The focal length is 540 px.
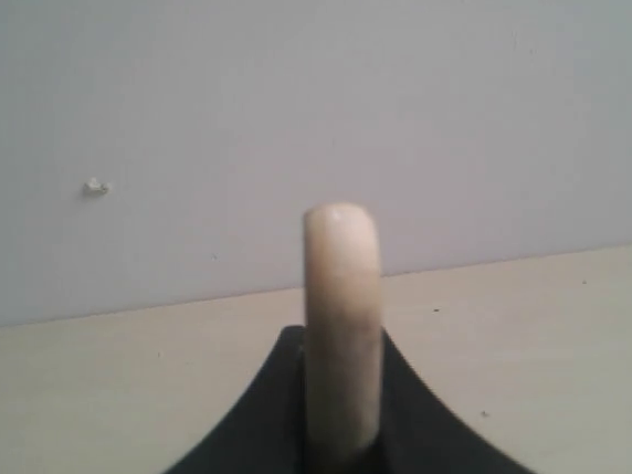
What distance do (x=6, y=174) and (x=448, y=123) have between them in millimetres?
375

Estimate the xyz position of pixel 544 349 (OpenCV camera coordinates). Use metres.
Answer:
(0.153, 0.075, 0.369)

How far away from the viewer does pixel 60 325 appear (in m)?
0.527

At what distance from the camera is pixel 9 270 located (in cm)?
51.7

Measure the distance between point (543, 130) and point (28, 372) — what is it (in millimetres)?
461

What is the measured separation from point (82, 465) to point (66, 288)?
8.21 inches

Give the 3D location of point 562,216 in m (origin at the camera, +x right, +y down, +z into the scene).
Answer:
(0.206, -0.018, 0.454)

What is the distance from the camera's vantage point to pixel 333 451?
0.081 metres

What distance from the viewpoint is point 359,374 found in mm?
80

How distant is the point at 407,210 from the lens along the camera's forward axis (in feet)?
1.513

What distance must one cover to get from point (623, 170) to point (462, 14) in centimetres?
18.2

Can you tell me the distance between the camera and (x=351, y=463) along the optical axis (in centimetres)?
8.1

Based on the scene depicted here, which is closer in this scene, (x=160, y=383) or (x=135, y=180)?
(x=160, y=383)

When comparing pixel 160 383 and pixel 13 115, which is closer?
pixel 160 383

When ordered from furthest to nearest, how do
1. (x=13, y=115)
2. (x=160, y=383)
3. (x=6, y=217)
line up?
1. (x=6, y=217)
2. (x=13, y=115)
3. (x=160, y=383)

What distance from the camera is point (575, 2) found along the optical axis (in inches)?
14.92

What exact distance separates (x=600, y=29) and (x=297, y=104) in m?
0.227

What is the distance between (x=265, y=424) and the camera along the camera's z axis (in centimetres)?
8.0

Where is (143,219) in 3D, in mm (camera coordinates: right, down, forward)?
(-152, -16, 484)

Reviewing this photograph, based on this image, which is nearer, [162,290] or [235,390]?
[235,390]

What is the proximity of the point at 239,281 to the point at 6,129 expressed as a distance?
23.2 centimetres

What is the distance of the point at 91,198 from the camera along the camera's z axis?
478 mm

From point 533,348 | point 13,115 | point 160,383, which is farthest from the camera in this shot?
point 13,115
